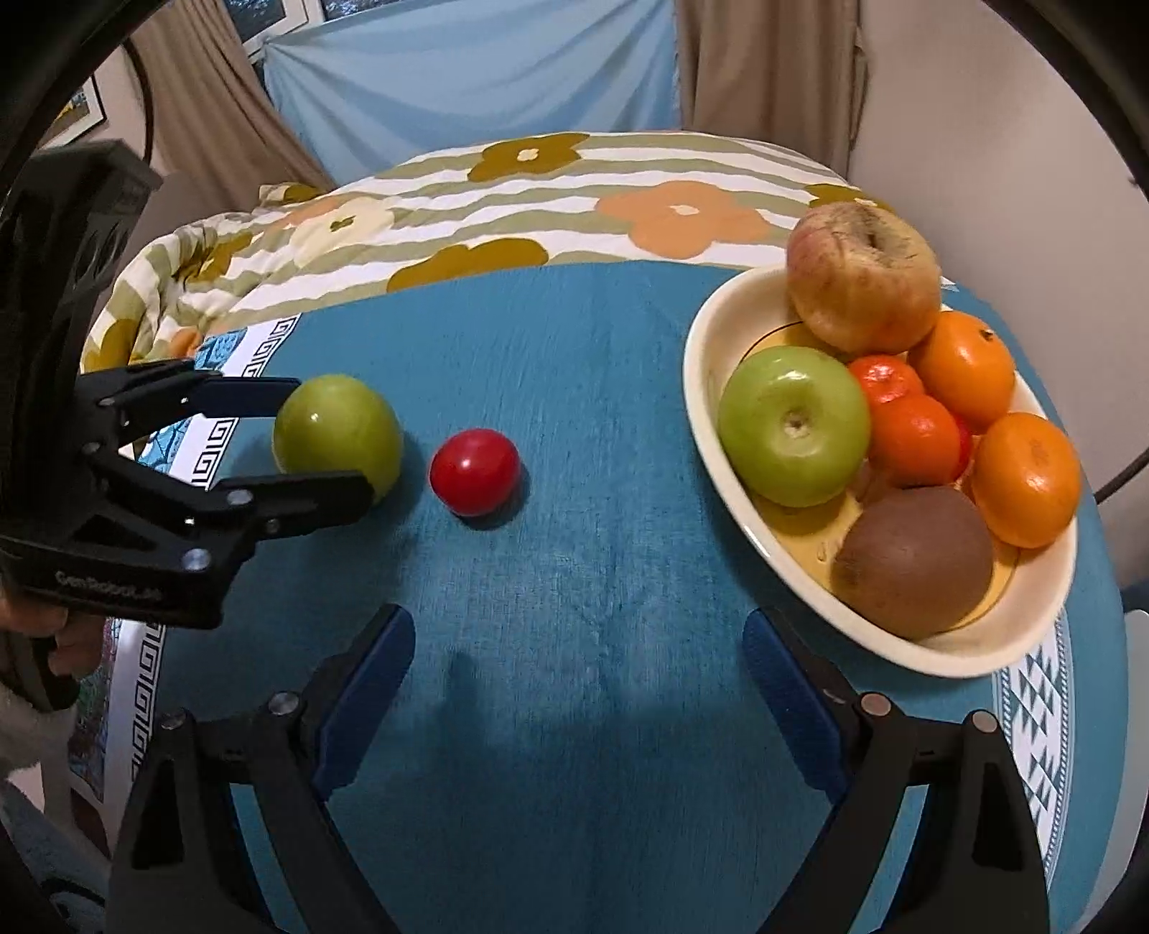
Q: left or right: which way does the cream oval bowl seen at (718, 473) go to reach the small round red fruit seen at (475, 471)?
A: left
Q: When the loose green apple is moved to the teal woven cloth seen at (574, 503), does it go right or left in the photo?
A: right
Q: Suppose the fingers open to 1.4 cm. Is the small round red fruit seen at (475, 471) too wide to slip between them?
A: yes
